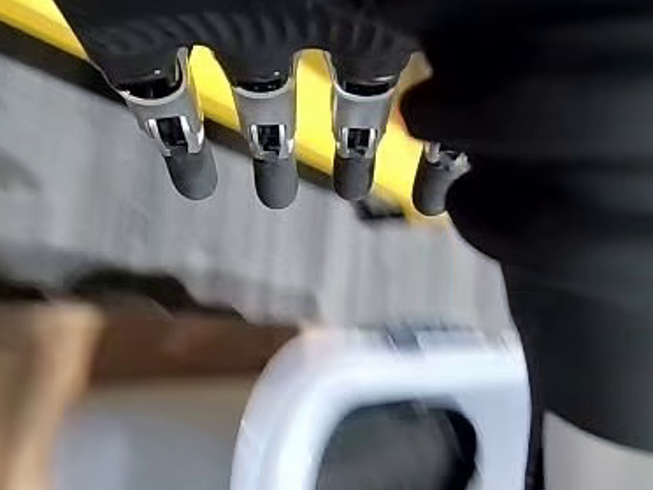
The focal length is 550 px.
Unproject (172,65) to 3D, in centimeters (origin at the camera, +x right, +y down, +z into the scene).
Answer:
(-3.1, -3.6, 11.5)

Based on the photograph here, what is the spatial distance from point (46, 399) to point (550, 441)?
377 millimetres

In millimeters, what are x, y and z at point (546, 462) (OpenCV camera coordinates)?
(33, 32, 80)

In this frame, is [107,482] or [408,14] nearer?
[408,14]

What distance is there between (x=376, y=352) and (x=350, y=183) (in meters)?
0.100

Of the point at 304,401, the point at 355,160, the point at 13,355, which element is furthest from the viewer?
the point at 13,355

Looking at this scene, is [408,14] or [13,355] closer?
[408,14]

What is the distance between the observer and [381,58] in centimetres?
10.7

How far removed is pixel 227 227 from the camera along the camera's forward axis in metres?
0.722

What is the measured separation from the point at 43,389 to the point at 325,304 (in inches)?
20.46

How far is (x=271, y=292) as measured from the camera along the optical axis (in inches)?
30.04

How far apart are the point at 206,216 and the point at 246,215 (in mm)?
69

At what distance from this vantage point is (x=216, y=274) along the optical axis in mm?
695

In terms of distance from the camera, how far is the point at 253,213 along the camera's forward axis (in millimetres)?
765

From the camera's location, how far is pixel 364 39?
0.093 metres

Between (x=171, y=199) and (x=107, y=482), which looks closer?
(x=107, y=482)

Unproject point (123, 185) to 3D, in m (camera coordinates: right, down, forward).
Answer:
(-0.227, -0.066, 0.616)

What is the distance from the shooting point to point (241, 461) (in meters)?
0.208

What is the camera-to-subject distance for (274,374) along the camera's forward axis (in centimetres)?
22.1

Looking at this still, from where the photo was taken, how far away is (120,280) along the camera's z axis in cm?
59.0

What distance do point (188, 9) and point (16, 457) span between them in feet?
1.257

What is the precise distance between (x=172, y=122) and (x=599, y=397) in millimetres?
117

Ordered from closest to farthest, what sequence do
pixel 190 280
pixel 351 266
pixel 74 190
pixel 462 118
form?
pixel 462 118 < pixel 74 190 < pixel 190 280 < pixel 351 266
